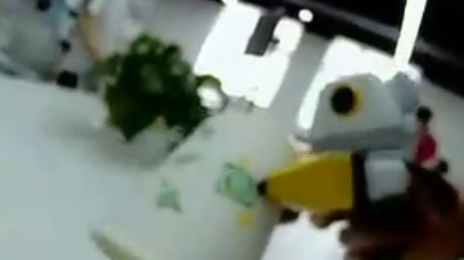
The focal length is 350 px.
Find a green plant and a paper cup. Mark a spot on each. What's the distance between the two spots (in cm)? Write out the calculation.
Green plant: pixel (152, 84), depth: about 75.2 cm
Paper cup: pixel (196, 222), depth: about 12.3 cm
Difference across the image: about 25.0 cm
Depth difference = 75.2 - 12.3 = 62.9 cm
Distance = sqrt(difference across the image^2 + depth difference^2) = sqrt(25.0^2 + 62.9^2) = 67.7 cm
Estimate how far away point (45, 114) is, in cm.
84.4
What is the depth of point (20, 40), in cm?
212.2
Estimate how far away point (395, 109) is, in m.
0.249
